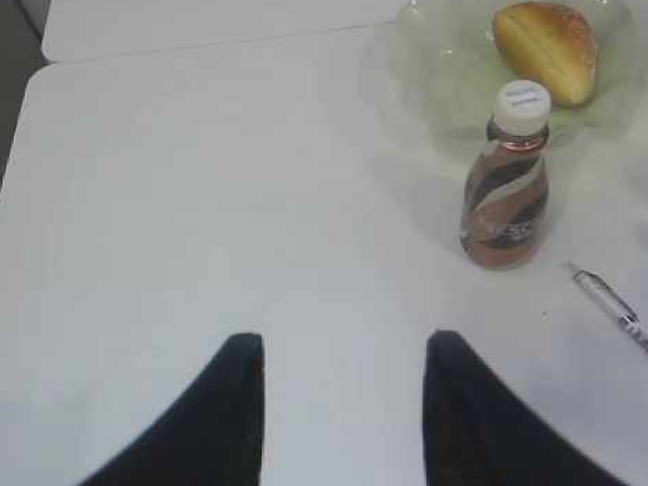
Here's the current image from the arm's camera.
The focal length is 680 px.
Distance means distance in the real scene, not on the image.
How far is point <479, 251> located from point <267, 14>? Round it.
14 inches

How far is point <202, 69> located from point <72, 463>? Round it.
15 inches

How far is point <533, 219> located from point <27, 238>? Round it.
16 inches

Can you tell how far point <27, 238> is from the camera? Round it.
23 inches

What distance separates point <267, 14> from the camera? Round it.
28 inches

Is distance camera to point <72, 463> smaller than 30 inches?
yep

